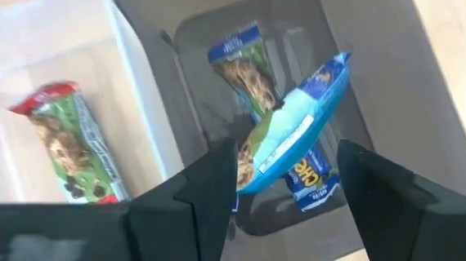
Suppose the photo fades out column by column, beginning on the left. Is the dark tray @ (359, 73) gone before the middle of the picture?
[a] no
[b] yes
a
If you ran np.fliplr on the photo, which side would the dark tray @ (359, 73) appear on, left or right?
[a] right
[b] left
b
